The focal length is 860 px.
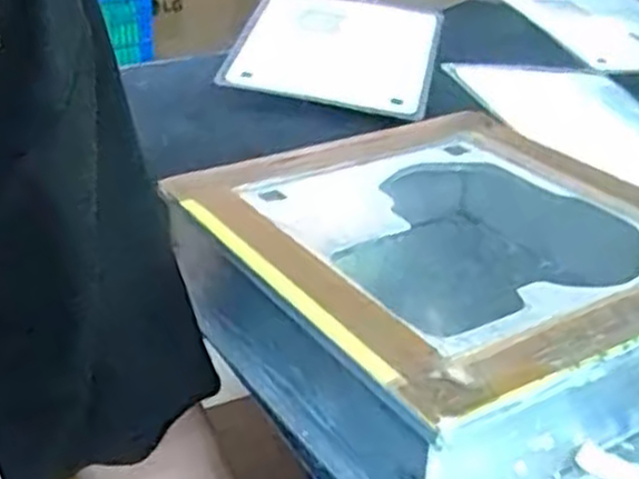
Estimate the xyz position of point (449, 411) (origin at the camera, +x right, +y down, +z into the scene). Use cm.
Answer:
(4.0, 5.3, 27.1)

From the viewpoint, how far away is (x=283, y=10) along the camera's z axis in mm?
723

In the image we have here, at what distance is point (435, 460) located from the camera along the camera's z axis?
0.934 ft

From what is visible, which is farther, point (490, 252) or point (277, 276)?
point (490, 252)

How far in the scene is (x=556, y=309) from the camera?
12.83 inches

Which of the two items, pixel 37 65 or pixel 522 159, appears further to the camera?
pixel 522 159

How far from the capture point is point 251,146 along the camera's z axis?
2.051ft

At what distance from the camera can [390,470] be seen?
0.303m

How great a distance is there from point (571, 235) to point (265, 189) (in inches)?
6.56

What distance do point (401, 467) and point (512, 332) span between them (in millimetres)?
63

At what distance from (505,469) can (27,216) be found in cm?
19.3

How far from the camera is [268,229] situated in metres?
0.370

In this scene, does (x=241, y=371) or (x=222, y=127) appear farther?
(x=222, y=127)

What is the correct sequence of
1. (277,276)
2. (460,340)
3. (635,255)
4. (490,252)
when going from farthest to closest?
1. (490,252)
2. (635,255)
3. (277,276)
4. (460,340)

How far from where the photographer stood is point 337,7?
2.382ft

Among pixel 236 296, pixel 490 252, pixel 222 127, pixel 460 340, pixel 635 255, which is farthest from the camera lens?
pixel 222 127

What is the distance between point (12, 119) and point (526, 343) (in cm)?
19.0

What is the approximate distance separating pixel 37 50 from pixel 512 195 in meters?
0.297

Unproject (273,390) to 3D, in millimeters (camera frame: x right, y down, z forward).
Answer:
(-20, 64, 363)

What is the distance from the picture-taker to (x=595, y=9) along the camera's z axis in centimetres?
75.3

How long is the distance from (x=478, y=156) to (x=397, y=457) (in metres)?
0.213

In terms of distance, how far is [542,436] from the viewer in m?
0.315

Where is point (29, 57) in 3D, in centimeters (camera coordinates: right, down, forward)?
(-9.2, -5.8, 26.8)
